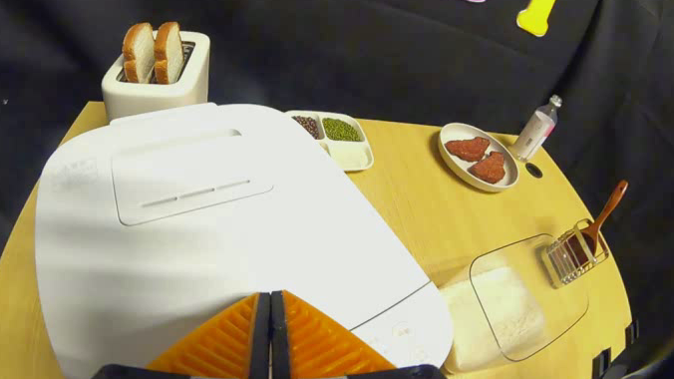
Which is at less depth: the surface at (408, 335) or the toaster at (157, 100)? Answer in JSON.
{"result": "surface at (408, 335)"}
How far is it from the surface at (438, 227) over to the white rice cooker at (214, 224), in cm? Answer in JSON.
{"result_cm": 39.5}
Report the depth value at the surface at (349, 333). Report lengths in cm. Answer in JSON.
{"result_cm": 11.6}
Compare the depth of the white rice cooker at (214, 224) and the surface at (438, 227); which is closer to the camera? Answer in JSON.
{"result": "white rice cooker at (214, 224)"}
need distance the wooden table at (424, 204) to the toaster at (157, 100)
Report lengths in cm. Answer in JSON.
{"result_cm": 43.1}
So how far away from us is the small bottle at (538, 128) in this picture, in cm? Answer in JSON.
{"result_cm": 64.7}
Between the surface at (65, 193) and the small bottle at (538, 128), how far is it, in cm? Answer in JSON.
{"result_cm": 84.8}
